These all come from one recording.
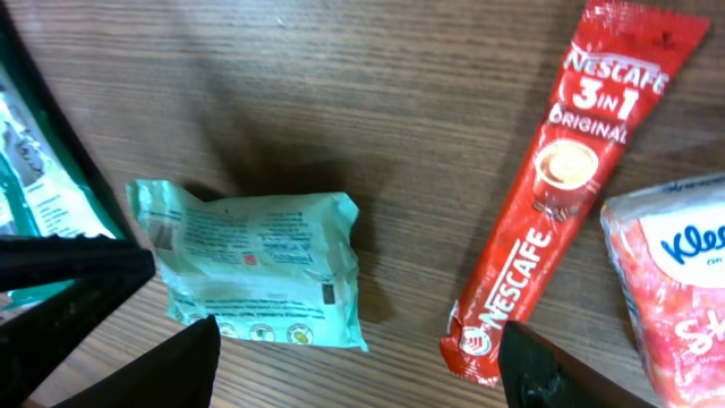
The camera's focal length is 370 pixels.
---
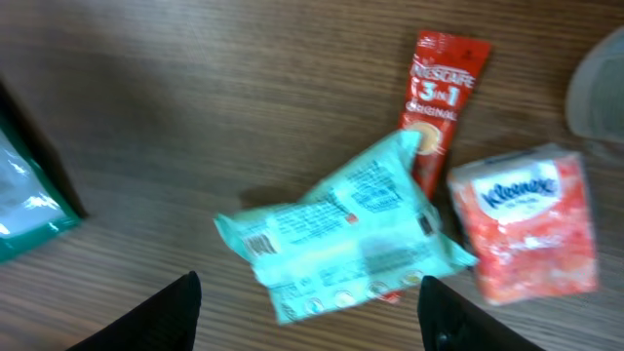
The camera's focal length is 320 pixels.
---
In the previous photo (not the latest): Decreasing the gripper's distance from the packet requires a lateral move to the right.
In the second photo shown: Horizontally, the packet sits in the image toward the left.
